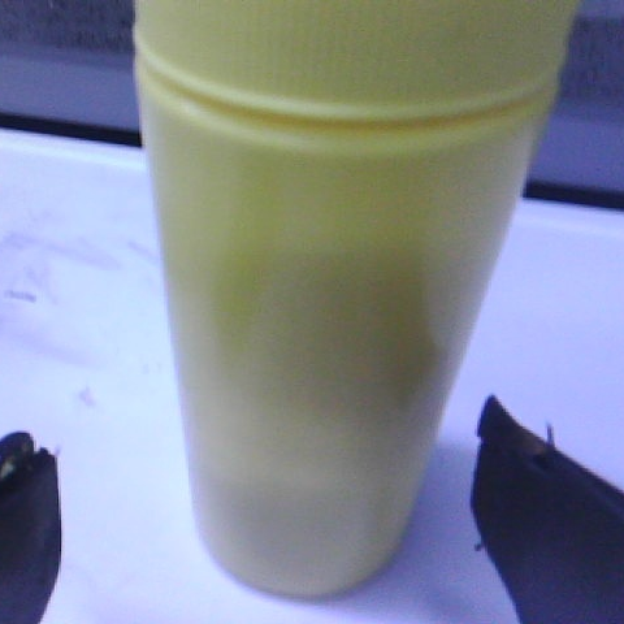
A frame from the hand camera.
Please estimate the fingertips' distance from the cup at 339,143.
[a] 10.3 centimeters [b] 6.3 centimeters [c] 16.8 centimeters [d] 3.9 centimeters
b
